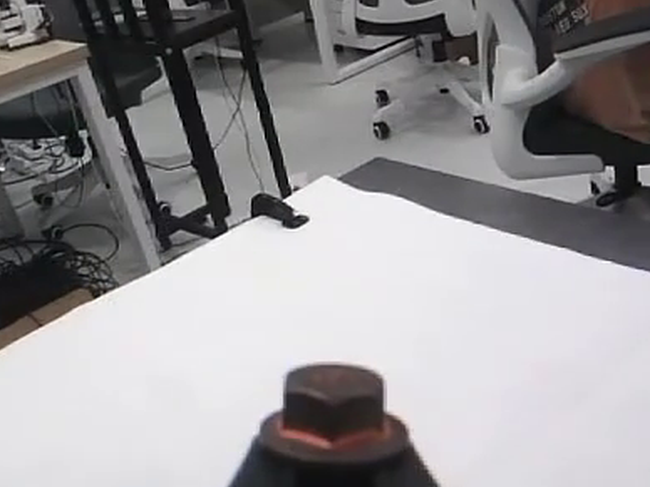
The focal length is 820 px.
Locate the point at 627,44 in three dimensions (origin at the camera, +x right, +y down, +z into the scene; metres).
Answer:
(0.520, -0.342, 1.426)

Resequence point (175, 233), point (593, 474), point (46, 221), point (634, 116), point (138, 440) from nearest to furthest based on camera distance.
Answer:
1. point (593, 474)
2. point (138, 440)
3. point (634, 116)
4. point (175, 233)
5. point (46, 221)

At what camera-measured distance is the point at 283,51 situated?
4421mm

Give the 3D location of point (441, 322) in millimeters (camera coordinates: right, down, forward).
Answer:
(85, 57, 593)

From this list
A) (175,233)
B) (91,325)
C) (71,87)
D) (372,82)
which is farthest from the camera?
(372,82)

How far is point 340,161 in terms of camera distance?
2.912m

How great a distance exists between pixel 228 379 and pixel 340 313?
4.06 inches

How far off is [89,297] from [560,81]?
1165 mm

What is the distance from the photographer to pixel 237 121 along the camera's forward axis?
3250 mm

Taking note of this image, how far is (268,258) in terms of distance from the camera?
29.24 inches

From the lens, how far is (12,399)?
621 mm

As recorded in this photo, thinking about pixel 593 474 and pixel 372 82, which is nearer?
pixel 593 474

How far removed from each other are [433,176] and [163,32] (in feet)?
4.782

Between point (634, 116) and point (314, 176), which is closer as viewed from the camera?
point (634, 116)

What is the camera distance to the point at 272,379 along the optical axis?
574 millimetres

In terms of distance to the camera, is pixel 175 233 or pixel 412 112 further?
pixel 412 112

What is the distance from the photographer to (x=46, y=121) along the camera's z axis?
2.487 metres

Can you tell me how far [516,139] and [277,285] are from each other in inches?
44.07

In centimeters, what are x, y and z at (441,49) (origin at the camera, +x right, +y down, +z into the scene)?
(47.1, -78.5, 334.9)

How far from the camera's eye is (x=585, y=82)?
1.577 meters

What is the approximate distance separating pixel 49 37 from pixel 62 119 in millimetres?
557

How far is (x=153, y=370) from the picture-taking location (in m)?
0.616

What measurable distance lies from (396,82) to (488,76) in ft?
5.959
